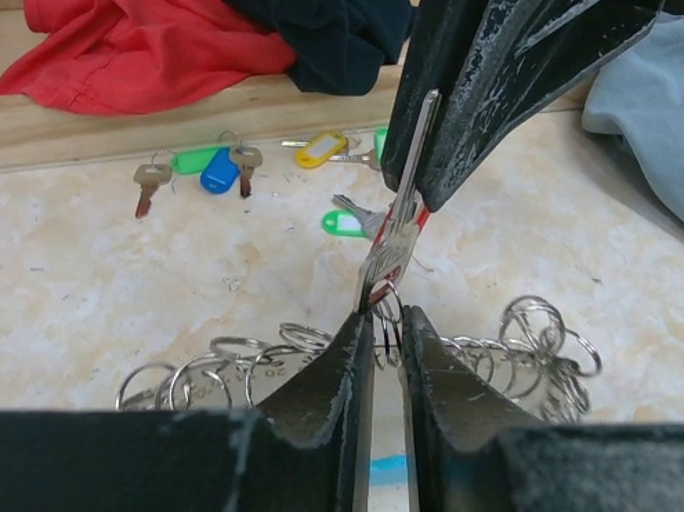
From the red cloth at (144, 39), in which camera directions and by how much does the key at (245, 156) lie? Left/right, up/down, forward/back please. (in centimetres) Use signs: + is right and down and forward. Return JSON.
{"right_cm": 5.4, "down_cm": 7.0, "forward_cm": 5.2}
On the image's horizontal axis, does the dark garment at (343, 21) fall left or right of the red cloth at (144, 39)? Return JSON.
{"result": "right"}
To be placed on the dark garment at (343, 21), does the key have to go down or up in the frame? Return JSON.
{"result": "up"}
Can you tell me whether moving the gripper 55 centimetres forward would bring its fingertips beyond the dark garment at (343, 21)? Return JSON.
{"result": true}
